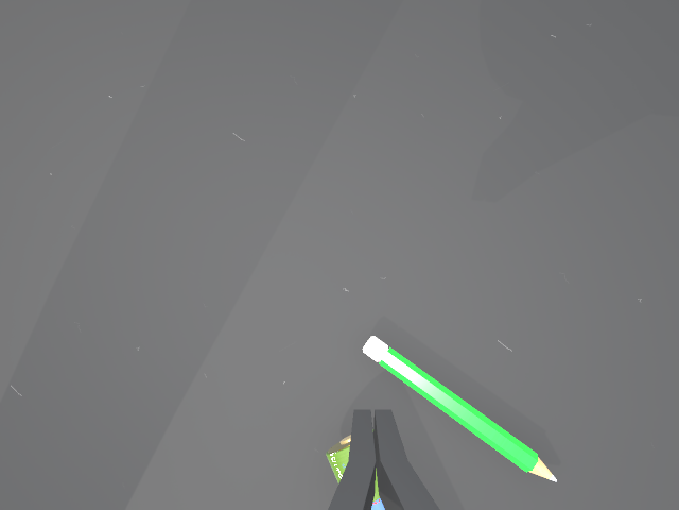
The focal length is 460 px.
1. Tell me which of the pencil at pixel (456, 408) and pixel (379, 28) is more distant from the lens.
pixel (379, 28)
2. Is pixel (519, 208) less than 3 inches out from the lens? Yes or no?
no
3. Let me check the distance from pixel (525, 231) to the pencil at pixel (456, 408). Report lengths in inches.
3.2 inches
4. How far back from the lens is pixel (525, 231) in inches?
7.8 inches
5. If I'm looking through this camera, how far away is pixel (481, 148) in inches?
8.1 inches
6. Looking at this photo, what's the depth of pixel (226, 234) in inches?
8.3 inches
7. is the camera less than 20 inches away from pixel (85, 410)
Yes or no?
yes
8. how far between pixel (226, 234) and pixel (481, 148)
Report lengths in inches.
4.8 inches
